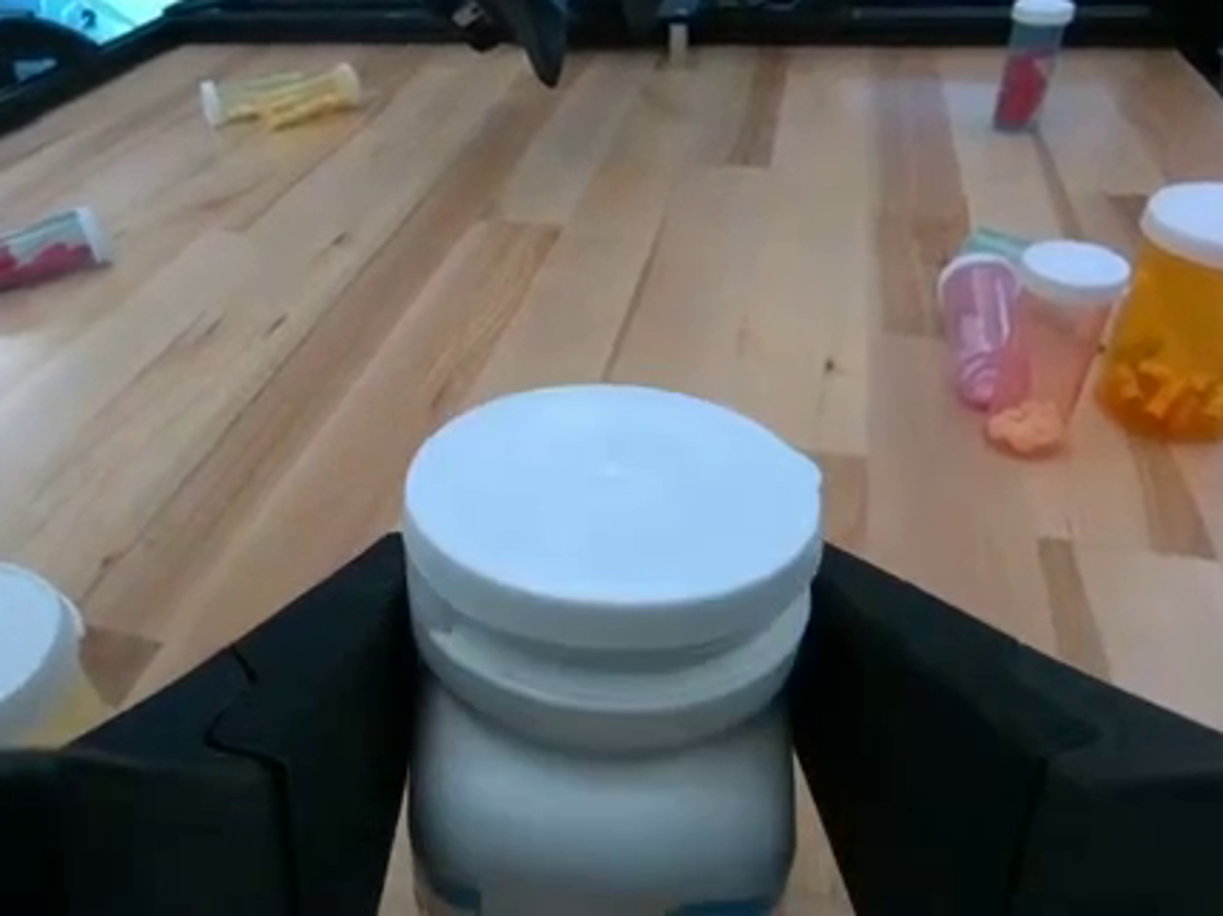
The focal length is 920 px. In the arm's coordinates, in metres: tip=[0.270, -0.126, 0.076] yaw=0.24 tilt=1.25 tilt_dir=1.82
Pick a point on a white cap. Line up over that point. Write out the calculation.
White cap: at (615, 601)
Going straight down, the gripper lands at: (592, 573)
Offset right in the image ≈ 0.000 m
Offset up in the image ≈ -0.027 m
Image right, in the arm's axes = (cos(yaw), sin(yaw)) = (cos(0.24), sin(0.24)) = (0.971, 0.238)
Image up, in the arm's axes = (-sin(yaw), cos(yaw)) = (-0.238, 0.971)
Move = offset right * image right + offset up * image up = 0.000 * (0.971, 0.238) + (-0.027) * (-0.238, 0.971) = (0.006, -0.026) m
Target = tip + move = (0.270, -0.126) + (0.006, -0.026) = (0.276, -0.152) m
Length of the move = sqrt(0.006^2 + (-0.026)^2) = 0.027 m
Already lined up (within 0.02 m)? 0.027 >= 0.02, so no
